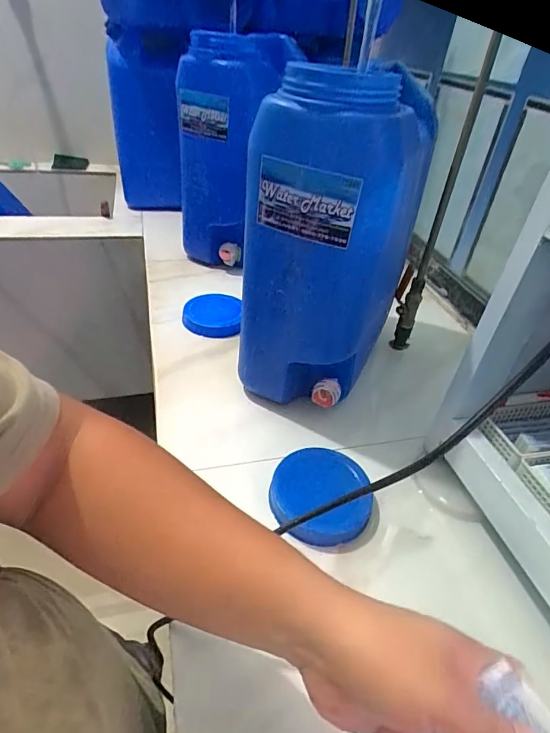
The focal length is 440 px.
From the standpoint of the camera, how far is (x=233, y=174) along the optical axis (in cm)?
86.0

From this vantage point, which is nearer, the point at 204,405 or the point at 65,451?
the point at 65,451

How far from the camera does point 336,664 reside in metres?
0.251

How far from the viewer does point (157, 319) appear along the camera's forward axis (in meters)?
0.828

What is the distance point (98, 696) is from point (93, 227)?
43.29 inches

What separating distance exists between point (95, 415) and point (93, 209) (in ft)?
4.237

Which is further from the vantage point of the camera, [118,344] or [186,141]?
[118,344]

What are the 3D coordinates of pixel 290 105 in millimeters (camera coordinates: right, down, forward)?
(15, -254, 427)

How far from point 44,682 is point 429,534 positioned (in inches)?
15.76

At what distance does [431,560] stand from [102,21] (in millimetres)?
1291

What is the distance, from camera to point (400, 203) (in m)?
0.502

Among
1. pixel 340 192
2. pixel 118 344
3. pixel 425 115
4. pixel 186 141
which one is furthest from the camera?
pixel 118 344

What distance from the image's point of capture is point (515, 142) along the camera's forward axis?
74.0cm

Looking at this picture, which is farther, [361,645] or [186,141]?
[186,141]

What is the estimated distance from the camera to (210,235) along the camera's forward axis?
1004mm

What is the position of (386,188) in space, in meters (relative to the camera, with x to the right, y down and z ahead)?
(0.117, -0.187, 0.463)

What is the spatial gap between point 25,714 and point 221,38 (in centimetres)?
88.7

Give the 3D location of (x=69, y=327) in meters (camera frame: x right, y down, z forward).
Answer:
(-0.518, -0.098, 1.109)

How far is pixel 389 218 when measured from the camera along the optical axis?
0.486 metres

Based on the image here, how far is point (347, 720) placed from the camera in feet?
0.837

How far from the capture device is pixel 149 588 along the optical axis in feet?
0.940

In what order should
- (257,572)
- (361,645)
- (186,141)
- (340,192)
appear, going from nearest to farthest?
(361,645) → (257,572) → (340,192) → (186,141)

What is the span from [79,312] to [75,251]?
149 millimetres
